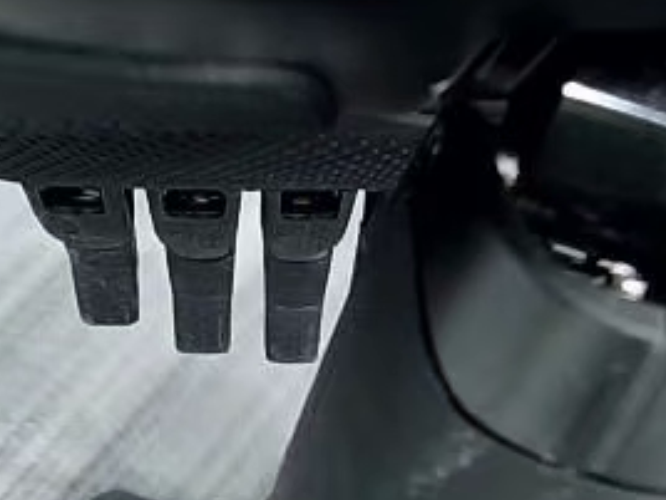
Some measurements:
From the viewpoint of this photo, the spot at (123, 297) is 0.174 m away.
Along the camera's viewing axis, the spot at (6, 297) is 0.606 m out.
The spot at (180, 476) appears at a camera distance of 0.622 m.
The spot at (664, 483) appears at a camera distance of 0.055 m.
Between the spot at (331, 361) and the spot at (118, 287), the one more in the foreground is the spot at (331, 361).
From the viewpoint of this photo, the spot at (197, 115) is 0.061 m away.
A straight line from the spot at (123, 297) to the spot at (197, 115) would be 0.122 m long.
